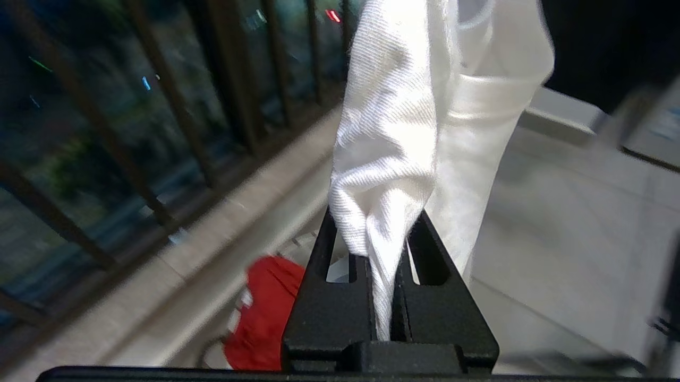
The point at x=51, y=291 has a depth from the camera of 63.6 cm.
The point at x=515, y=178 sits 122.3 cm from the camera.
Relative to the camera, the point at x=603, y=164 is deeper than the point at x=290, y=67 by 36.9 cm.
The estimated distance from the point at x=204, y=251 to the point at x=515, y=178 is 104.3 cm.
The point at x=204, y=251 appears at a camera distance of 75.6 cm.
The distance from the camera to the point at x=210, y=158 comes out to 82.4 cm.
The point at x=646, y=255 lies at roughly 101.6 cm from the camera.
